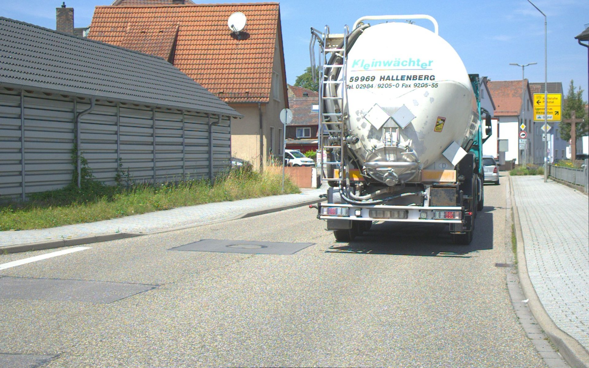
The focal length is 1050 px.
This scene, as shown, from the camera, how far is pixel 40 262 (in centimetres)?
1503

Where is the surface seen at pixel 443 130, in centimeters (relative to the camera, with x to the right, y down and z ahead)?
(238, -78, 1651)

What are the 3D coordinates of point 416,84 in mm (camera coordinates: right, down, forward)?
(1919, -1472, 16316)

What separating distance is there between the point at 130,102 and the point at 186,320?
1849cm

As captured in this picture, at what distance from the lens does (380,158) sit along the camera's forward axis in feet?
53.9

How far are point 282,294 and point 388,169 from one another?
4.49 metres

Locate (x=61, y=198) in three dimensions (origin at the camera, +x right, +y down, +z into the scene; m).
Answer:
(-5.35, 0.41, 24.36)

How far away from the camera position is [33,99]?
2352 centimetres

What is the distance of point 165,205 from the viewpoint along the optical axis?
27.6 meters

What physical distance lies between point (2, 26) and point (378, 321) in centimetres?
1932

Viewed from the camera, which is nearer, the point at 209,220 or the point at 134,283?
the point at 134,283

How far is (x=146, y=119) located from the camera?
98.4 feet

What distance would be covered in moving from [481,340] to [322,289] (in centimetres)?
376

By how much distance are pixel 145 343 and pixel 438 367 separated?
8.13ft

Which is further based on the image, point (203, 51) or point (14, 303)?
point (203, 51)

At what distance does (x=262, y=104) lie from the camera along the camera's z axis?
48.5 m

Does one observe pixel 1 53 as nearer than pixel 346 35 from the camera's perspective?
No

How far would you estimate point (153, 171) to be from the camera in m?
30.7

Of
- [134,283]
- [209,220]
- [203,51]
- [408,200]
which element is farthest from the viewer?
[203,51]

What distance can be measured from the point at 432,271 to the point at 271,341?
6.41 meters

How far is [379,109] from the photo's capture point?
53.8ft

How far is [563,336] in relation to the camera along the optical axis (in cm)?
945

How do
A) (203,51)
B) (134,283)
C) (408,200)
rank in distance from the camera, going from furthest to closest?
(203,51)
(408,200)
(134,283)
